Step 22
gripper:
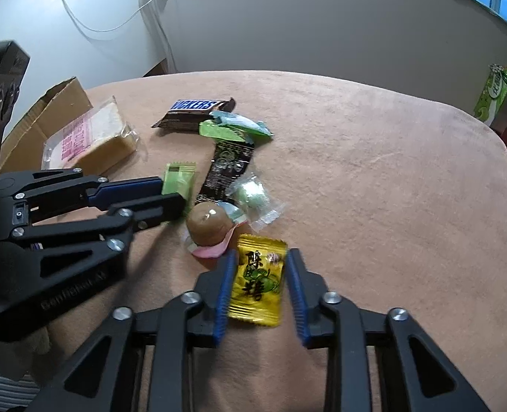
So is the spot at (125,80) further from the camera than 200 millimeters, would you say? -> yes
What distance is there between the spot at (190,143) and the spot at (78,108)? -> approximately 247 millimeters
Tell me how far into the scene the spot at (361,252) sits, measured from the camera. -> approximately 121 millimeters
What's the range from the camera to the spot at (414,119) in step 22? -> approximately 172 millimeters
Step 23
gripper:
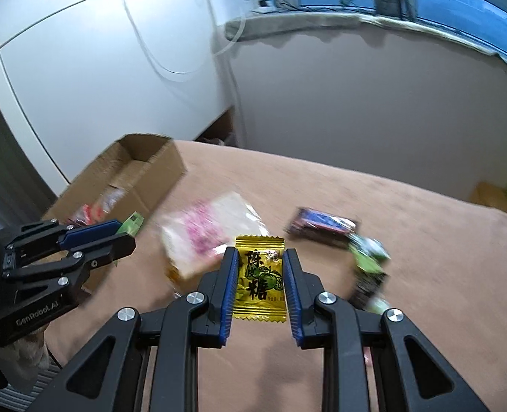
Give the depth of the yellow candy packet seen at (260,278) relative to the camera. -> approximately 114 millimeters
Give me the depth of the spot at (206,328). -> approximately 68 millimeters
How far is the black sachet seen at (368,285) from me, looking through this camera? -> approximately 180 millimeters
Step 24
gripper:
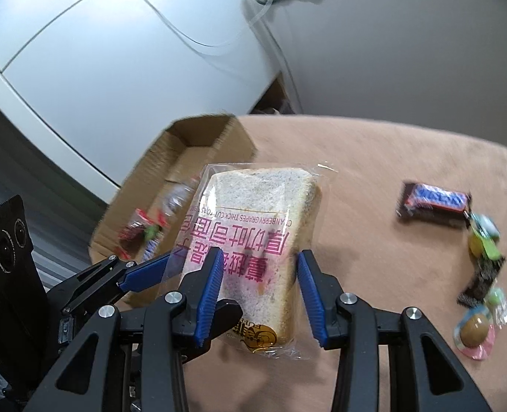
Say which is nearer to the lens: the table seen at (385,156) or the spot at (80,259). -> the table seen at (385,156)
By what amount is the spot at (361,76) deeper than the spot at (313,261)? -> approximately 445 millimeters
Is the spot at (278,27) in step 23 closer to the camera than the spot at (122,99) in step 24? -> no
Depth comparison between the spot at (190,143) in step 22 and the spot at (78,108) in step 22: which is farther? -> the spot at (78,108) in step 22
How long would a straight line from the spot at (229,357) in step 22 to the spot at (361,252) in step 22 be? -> approximately 95 millimeters
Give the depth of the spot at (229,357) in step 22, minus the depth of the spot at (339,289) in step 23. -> -98 millimeters
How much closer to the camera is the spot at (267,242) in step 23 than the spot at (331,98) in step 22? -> 72 millimeters
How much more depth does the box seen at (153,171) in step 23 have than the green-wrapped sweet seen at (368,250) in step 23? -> approximately 94 millimeters
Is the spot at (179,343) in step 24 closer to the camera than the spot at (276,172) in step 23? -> yes
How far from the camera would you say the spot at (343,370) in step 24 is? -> approximately 48 millimeters
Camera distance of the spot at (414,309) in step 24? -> approximately 64 millimeters
